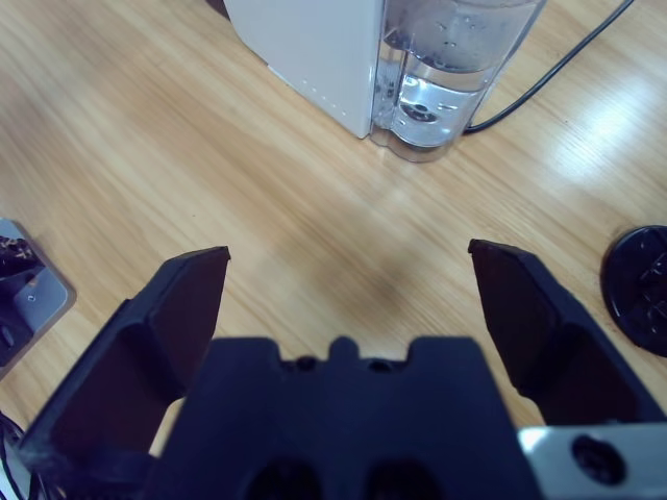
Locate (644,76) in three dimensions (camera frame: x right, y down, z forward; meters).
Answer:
(0.309, -0.192, 0.300)

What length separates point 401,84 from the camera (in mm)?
212

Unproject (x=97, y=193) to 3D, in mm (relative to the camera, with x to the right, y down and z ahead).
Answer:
(-223, -65, 280)

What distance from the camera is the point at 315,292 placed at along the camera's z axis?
0.847 ft

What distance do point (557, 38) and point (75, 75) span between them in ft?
1.64

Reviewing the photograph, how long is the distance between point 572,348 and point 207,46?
1.290 ft

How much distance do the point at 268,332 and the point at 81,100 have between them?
0.992 feet

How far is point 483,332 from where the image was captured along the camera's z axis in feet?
0.82

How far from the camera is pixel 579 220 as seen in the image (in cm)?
26.9

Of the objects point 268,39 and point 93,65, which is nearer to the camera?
point 268,39

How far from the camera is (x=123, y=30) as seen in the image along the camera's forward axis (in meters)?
0.32

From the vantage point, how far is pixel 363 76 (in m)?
0.22

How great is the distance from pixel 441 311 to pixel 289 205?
15.9 cm

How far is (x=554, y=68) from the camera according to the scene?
0.979 ft

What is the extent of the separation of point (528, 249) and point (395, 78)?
6.92 inches

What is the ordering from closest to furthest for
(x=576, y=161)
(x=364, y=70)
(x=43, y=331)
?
(x=364, y=70) < (x=43, y=331) < (x=576, y=161)

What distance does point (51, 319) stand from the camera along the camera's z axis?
249 mm

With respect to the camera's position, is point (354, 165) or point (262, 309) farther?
point (354, 165)

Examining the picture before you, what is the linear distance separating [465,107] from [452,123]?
0.65 inches

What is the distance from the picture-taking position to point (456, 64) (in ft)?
0.58

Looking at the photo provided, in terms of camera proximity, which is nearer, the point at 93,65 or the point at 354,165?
the point at 354,165

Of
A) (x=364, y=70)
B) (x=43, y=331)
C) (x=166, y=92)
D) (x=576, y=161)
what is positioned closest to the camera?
(x=364, y=70)

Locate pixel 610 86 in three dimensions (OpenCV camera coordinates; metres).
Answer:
(0.266, -0.176, 0.297)
